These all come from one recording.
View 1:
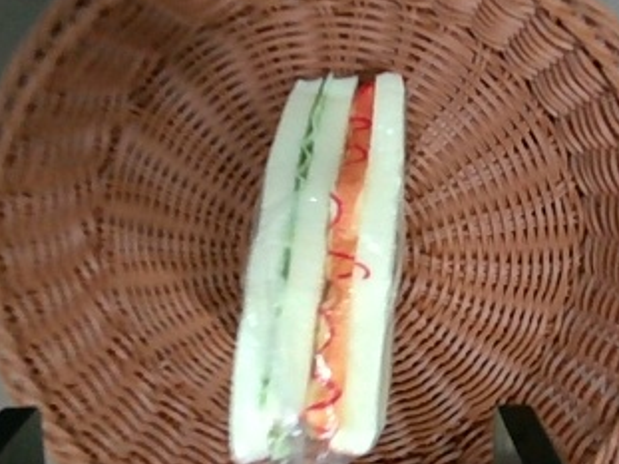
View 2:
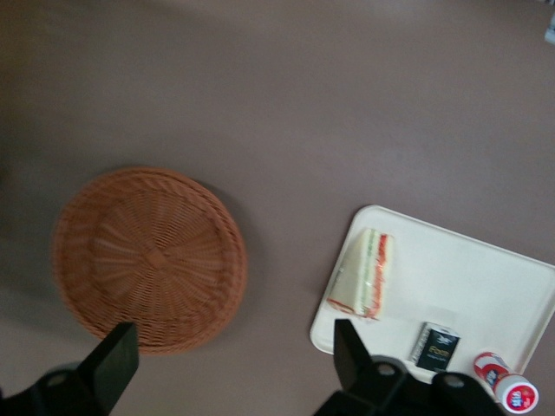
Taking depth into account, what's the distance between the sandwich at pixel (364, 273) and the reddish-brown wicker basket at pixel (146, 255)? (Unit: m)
~0.357 m.
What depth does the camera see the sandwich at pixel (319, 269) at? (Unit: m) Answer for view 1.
~0.267 m.
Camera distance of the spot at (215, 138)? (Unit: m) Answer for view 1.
~0.344 m.
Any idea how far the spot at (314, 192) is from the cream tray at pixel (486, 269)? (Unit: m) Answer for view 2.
~0.315 m.
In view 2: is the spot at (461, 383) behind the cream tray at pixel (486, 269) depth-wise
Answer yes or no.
No.
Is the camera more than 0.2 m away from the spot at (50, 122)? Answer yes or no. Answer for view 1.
Yes.
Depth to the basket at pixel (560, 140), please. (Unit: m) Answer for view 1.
~0.321 m.
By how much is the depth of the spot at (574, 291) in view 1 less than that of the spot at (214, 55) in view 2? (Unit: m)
0.161 m.
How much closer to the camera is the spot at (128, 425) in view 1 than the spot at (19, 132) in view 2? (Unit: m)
0.151 m.
